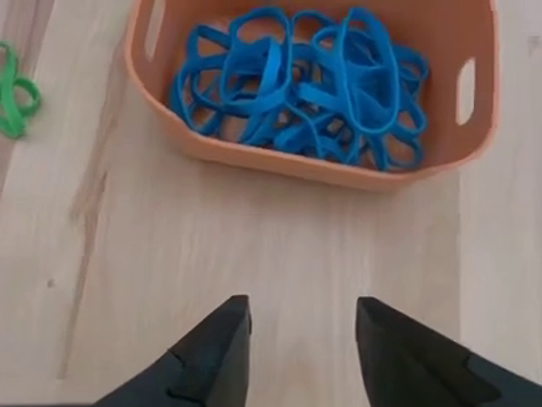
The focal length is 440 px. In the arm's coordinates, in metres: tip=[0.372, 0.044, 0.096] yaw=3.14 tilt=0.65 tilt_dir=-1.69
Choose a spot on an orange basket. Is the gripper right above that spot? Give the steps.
Orange basket: pixel (443, 27)
Going straight down, the gripper lands at: (267, 339)
Gap right in the image: about 0.085 m
Gap up in the image: about 0.150 m
Image right, in the arm's axes = (cos(yaw), sin(yaw)) = (cos(3.14), sin(3.14)) = (-1.000, 0.002)
Image up, in the arm's axes = (-sin(yaw), cos(yaw)) = (-0.002, -1.000)
Move = gap right * image right + gap up * image up = 0.085 * (-1.000, 0.002) + 0.150 * (-0.002, -1.000) = (-0.085, -0.150) m
Goal = tip + move = (0.372, 0.044) + (-0.085, -0.150) = (0.287, -0.106) m
Length of the move = sqrt((-0.085)^2 + (-0.150)^2) = 0.172 m
Lined up (within 0.02 m)? 0.172 >= 0.02, so no
